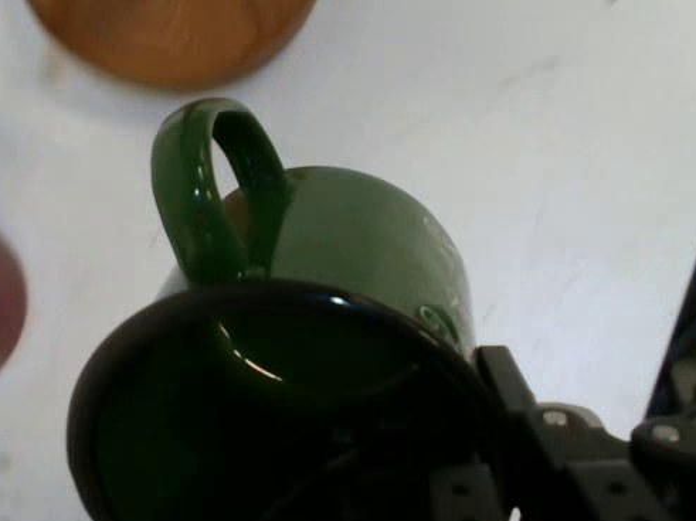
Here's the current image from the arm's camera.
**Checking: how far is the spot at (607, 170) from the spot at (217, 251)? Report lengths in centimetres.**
Estimated: 27.8 centimetres.

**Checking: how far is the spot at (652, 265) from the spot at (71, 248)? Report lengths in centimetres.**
Estimated: 26.0 centimetres.

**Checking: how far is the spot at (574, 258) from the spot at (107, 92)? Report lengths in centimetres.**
Estimated: 22.9 centimetres.

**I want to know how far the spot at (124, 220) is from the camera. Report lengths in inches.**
The depth is 15.5 inches.

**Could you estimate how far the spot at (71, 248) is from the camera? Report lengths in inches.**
I'd estimate 15.5 inches.

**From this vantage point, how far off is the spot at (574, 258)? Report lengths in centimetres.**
It's about 38.1 centimetres away.

